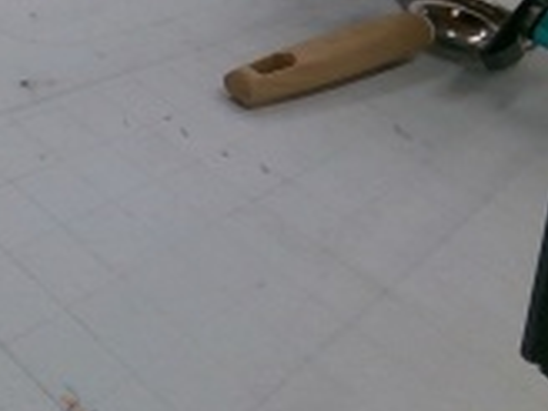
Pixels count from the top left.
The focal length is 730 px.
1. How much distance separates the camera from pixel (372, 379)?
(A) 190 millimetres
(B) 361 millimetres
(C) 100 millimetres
A
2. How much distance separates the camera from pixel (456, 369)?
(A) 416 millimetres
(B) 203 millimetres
B
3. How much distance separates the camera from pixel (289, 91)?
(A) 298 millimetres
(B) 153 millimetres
A
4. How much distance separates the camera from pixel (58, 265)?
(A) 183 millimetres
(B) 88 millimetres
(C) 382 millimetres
A
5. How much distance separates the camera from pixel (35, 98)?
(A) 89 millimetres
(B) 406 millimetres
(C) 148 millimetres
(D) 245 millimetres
D
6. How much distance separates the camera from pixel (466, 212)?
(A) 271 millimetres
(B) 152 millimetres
A
